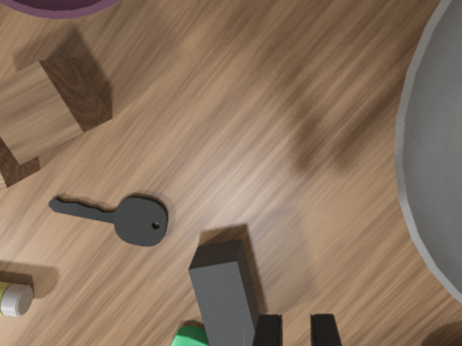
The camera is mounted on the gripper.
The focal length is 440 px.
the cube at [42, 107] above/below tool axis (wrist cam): Up: 6 centimeters
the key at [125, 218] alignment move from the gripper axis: Left: 8 centimeters, up: 1 centimeter
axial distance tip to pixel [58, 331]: 8 centimeters
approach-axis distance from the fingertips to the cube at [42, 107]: 5 centimeters
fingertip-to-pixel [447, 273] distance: 7 centimeters
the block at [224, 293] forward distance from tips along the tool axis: 5 centimeters
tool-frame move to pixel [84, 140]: Left: 10 centimeters, up: 4 centimeters, forward: 8 centimeters
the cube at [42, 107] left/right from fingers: Left: 10 centimeters
